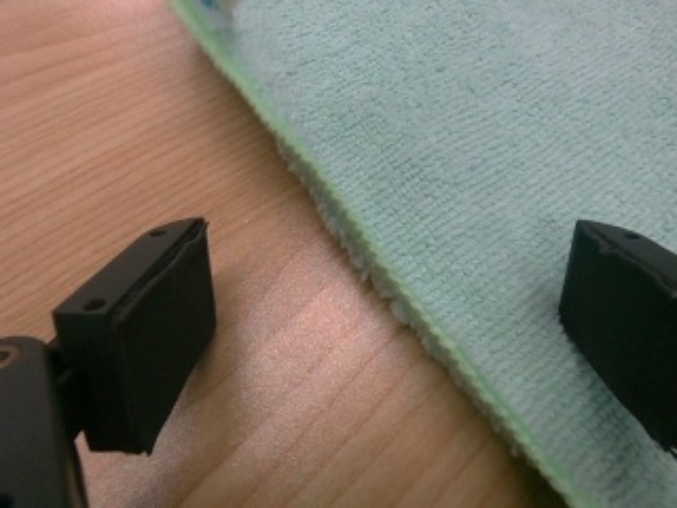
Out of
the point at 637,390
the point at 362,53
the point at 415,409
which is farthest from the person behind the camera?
the point at 362,53

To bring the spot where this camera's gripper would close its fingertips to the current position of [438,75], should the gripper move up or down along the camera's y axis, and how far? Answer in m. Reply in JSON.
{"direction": "up", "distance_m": 0.049}

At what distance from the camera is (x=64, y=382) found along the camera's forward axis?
0.063m

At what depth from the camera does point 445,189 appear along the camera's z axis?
10.3cm

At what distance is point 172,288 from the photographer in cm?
7.5

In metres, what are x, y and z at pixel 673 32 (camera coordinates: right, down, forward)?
(0.101, -0.067, 0.133)

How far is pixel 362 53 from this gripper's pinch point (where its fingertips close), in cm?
5.7

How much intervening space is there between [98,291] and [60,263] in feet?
0.178

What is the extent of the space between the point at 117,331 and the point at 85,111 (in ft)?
0.306

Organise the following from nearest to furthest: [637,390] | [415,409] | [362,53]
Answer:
[637,390] < [415,409] < [362,53]

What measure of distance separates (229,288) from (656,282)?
0.083 meters

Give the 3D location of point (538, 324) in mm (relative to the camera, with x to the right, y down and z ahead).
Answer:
(40, 14, 90)

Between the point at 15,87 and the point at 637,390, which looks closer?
the point at 637,390

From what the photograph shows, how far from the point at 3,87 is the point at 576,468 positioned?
0.558 feet

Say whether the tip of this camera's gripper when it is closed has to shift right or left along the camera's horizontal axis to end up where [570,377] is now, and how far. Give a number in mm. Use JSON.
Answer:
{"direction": "right", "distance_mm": 29}

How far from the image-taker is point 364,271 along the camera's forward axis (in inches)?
3.95

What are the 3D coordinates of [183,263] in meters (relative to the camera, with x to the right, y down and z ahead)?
(-0.026, 0.002, 0.078)

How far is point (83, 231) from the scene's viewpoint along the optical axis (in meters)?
0.113

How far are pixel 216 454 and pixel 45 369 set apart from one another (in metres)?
0.042

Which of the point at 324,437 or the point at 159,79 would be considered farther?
the point at 159,79

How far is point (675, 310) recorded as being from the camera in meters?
0.066

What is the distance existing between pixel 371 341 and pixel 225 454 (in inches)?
1.45

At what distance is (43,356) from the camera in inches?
2.47

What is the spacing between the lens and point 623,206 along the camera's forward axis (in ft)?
0.338

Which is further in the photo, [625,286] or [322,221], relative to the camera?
[322,221]

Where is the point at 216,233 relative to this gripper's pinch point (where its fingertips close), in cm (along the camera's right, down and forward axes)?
(-4.4, -0.7, 0.1)

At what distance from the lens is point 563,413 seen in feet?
0.271
